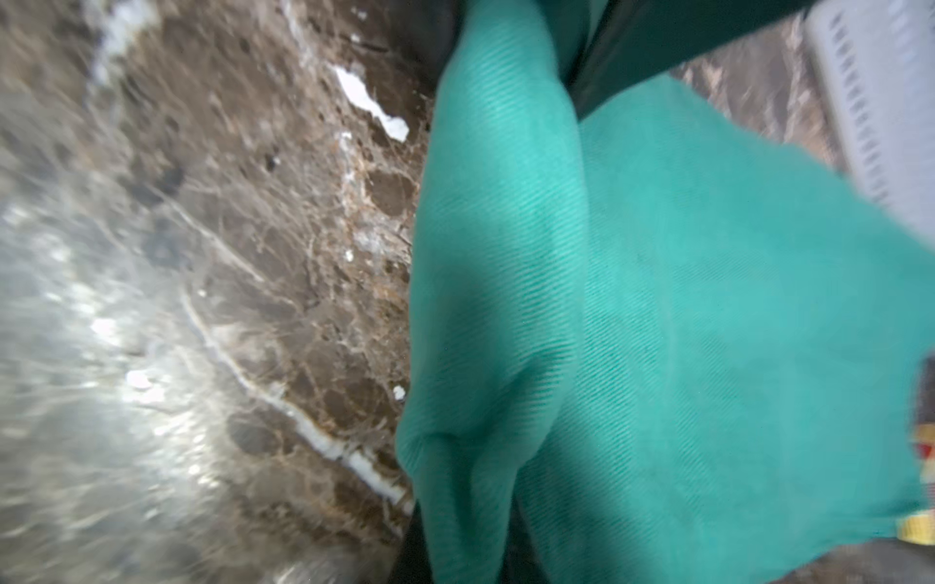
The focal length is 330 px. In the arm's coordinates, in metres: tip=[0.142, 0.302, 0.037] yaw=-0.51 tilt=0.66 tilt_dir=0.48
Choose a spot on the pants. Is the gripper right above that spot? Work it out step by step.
Pants: at (658, 303)
Spot straight below the gripper: (436, 451)
Error right in the picture ≈ 0.084 m
Error up in the picture ≈ 0.051 m
Picture right, in the arm's axes = (cos(yaw), sin(yaw)) = (cos(-0.51), sin(-0.51)) = (0.873, -0.488)
Picture up, in the arm's axes = (-sin(yaw), cos(yaw)) = (0.488, 0.873)
Move = error right * picture right + error up * picture up = 0.084 * (0.873, -0.488) + 0.051 * (0.488, 0.873) = (0.098, 0.004) m
New position = tip + move = (0.142, 0.302) + (0.098, 0.004) = (0.240, 0.306) m
Length of the move = sqrt(0.098^2 + 0.004^2) = 0.098 m
Lined up (within 0.02 m)? 0.098 >= 0.02, so no
